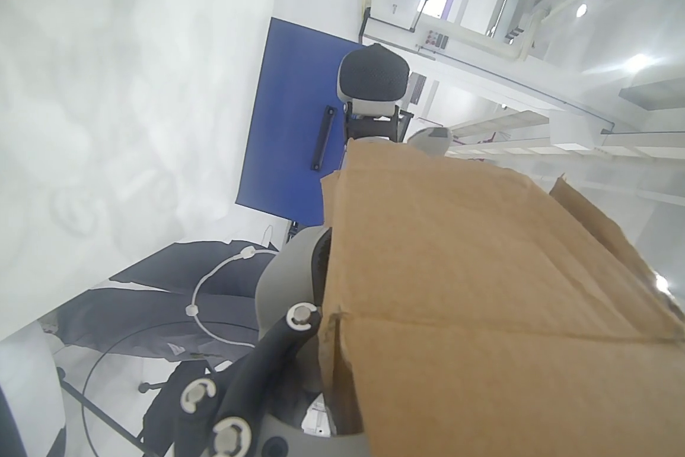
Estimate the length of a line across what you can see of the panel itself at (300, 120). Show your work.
True size ≈ 38.5 cm
Endpoints: (282, 216), (317, 31)
Size in the image = sqrt((317 - 282)^2 + (216 - 31)^2) = 188 px
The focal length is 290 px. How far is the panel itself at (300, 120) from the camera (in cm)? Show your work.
Distance from the camera = focal length * true size / size in the image = 290 * 38.5 / 188 = 59.4 cm
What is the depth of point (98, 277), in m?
0.287
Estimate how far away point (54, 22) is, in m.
0.168
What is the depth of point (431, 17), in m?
4.737
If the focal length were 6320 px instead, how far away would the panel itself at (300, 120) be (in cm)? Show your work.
Distance from the camera = focal length * true size / size in the image = 6320 * 38.5 / 188 = 1294.3 cm
